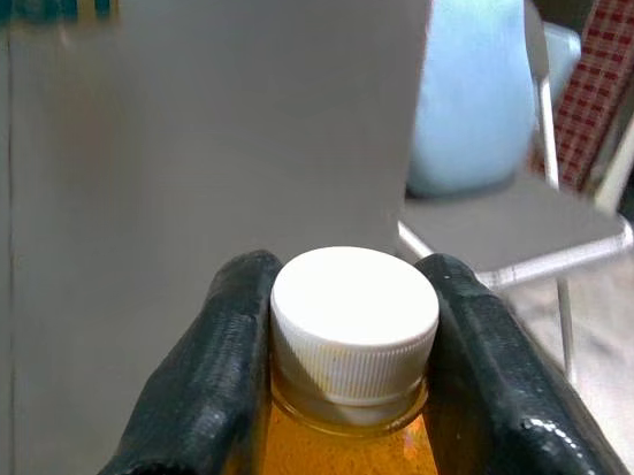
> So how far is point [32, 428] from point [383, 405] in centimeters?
Close to 39.4 cm.
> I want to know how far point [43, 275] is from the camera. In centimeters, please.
Around 29.9 cm.
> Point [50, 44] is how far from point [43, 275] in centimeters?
It comes to 14.7 cm.
